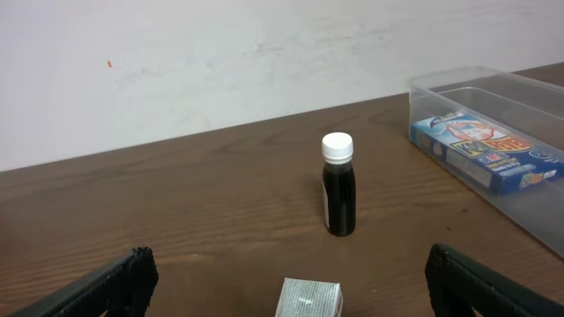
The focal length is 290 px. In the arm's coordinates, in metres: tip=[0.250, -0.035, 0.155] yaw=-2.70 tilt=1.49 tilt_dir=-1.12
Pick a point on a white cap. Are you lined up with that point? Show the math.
White cap: pixel (337, 141)
Where the gripper would land if lowered straight down: below the image
Gap right in the image ~ 0.047 m
Gap up in the image ~ 0.181 m
Image right, in the arm's axes = (cos(yaw), sin(yaw)) = (cos(-2.70), sin(-2.70)) = (-0.904, -0.427)
Image up, in the arm's axes = (-sin(yaw), cos(yaw)) = (0.427, -0.904)
Move = gap right * image right + gap up * image up = 0.047 * (-0.904, -0.427) + 0.181 * (0.427, -0.904) = (0.035, -0.184) m
Target = tip + move = (0.250, -0.035) + (0.035, -0.184) = (0.285, -0.219) m
Distance to move = sqrt(0.035**2 + (-0.184)**2) = 0.187 m
Lined up (within 0.02 m)? 0.187 >= 0.02, so no
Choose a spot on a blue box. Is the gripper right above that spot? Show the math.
Blue box: pixel (496, 158)
Where the gripper would land if lowered straight down: below the image
Gap right in the image ~ 0.227 m
Gap up in the image ~ 0.208 m
Image right, in the arm's axes = (cos(yaw), sin(yaw)) = (cos(-2.70), sin(-2.70)) = (-0.904, -0.427)
Image up, in the arm's axes = (-sin(yaw), cos(yaw)) = (0.427, -0.904)
Move = gap right * image right + gap up * image up = 0.227 * (-0.904, -0.427) + 0.208 * (0.427, -0.904) = (-0.116, -0.285) m
Target = tip + move = (0.250, -0.035) + (-0.116, -0.285) = (0.134, -0.320) m
Distance to move = sqrt((-0.116)**2 + (-0.285)**2) = 0.308 m
Lined up (within 0.02 m)? 0.308 >= 0.02, so no
